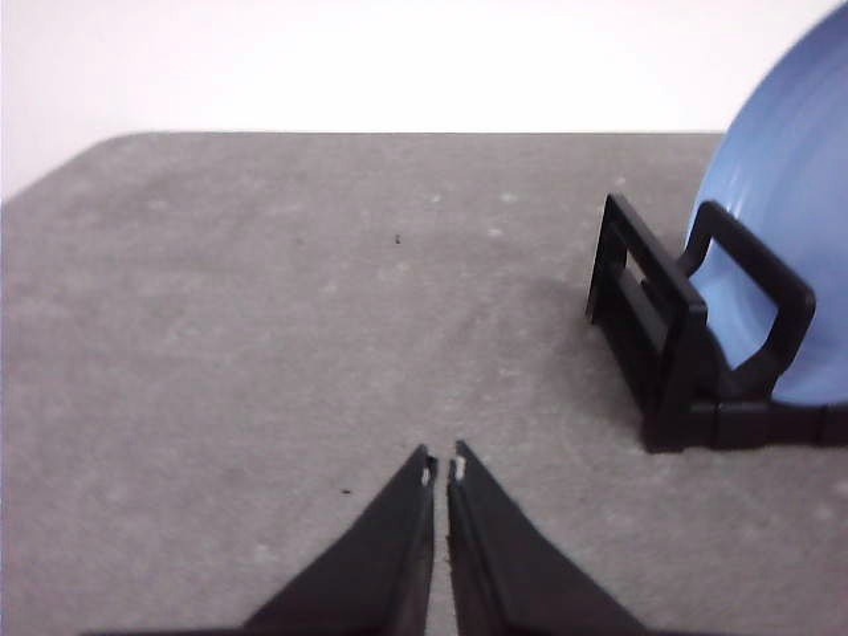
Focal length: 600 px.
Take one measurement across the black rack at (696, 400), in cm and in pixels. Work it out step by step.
Real span ≈ 13.0 cm
Edge pixels: (711, 202), (721, 448)
Span in pixels = √((721 − 711)² + (448 − 202)²) = 246 px
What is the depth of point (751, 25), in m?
0.639
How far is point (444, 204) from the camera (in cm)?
52.7
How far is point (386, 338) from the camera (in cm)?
35.9
